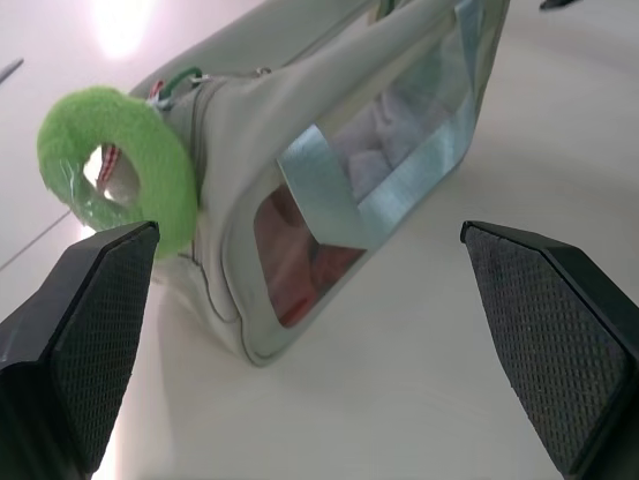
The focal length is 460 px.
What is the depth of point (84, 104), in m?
0.17
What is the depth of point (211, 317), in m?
0.22
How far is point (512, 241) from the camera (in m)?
0.08
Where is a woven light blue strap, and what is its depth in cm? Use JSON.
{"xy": [343, 223], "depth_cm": 21.7}
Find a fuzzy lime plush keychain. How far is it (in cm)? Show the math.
Position in the image: (94, 117)
Endpoints: (56, 104), (191, 239)
Size in the image = sqrt((191 - 56)**2 + (239 - 104)**2) = 191 px
True size ~ 7.5 cm
Depth = focal length * true size / size in the image = 460 * 7.5 / 191 = 18.1 cm
